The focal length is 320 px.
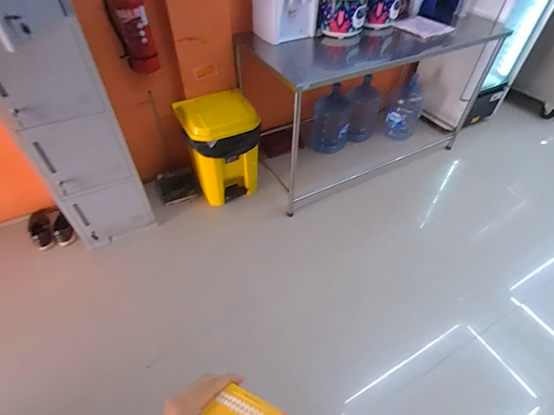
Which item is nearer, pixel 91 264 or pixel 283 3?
pixel 283 3

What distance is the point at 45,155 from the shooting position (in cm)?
123.5

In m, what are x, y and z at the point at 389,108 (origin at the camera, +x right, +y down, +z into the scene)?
(0.852, -0.749, 2.415)

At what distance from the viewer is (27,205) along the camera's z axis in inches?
59.53

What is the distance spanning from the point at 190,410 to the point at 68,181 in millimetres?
1324

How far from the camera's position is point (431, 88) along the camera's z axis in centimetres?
240.1

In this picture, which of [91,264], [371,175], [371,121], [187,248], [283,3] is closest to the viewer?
[283,3]

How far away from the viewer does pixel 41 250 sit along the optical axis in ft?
5.25

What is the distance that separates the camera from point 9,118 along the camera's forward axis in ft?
3.61

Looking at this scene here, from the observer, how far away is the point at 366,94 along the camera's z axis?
229.7 centimetres

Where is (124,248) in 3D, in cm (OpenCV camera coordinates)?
(-84.9, 22.6, 177.5)

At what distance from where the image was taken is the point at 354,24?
5.500 ft

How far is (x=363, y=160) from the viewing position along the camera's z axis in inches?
88.61

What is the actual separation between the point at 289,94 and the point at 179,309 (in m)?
1.54

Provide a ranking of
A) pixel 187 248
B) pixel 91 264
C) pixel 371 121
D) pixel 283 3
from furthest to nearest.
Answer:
pixel 371 121, pixel 187 248, pixel 91 264, pixel 283 3

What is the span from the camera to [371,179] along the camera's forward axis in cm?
219.6

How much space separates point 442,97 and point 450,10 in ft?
2.01

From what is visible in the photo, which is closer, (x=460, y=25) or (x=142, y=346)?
(x=142, y=346)

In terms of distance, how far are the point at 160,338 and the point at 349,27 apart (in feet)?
6.72

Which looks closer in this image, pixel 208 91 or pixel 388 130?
pixel 208 91

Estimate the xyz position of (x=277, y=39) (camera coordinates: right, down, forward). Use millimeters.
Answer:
(1, -900, 1705)

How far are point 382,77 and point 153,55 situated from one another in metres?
1.54

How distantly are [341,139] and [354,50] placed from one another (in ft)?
2.13
